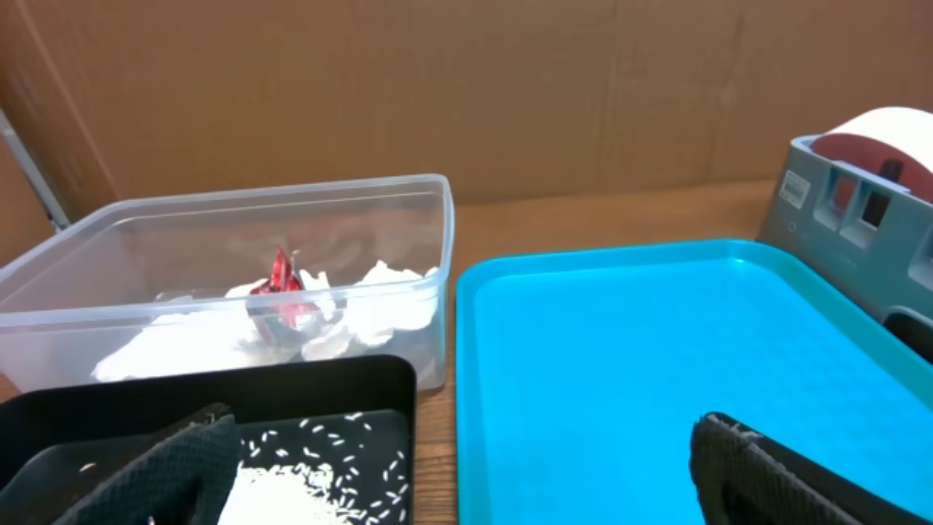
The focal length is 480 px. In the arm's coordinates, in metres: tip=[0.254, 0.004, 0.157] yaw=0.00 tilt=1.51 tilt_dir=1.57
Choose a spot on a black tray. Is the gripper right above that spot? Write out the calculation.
Black tray: pixel (69, 428)
Spot straight below the gripper: below the image
Offset right in the image ≈ -0.271 m
Offset up in the image ≈ 0.148 m
Image right, in the arm's axes = (cos(yaw), sin(yaw)) = (cos(0.00), sin(0.00)) = (1.000, 0.000)
Image up, in the arm's axes = (-sin(yaw), cos(yaw)) = (0.000, 1.000)
Move = offset right × image right + offset up × image up = -0.271 × (1.000, 0.000) + 0.148 × (0.000, 1.000) = (-0.271, 0.148) m
New position = tip + move = (0.254, 0.004) + (-0.271, 0.148) = (-0.017, 0.152) m
Length of the move = √((-0.271)² + 0.148²) = 0.309 m
Lined up (within 0.02 m)? 0.309 ≥ 0.02, so no
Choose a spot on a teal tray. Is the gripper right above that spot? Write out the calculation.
Teal tray: pixel (623, 340)
Spot straight below the gripper: below the image
Offset right in the image ≈ 0.110 m
Offset up in the image ≈ 0.221 m
Image right, in the arm's axes = (cos(yaw), sin(yaw)) = (cos(0.00), sin(0.00)) = (1.000, 0.000)
Image up, in the arm's axes = (-sin(yaw), cos(yaw)) = (0.000, 1.000)
Move = offset right × image right + offset up × image up = 0.110 × (1.000, 0.000) + 0.221 × (0.000, 1.000) = (0.110, 0.221) m
New position = tip + move = (0.254, 0.004) + (0.110, 0.221) = (0.364, 0.225) m
Length of the move = √(0.110² + 0.221²) = 0.247 m
Lined up (within 0.02 m)? 0.247 ≥ 0.02, so no
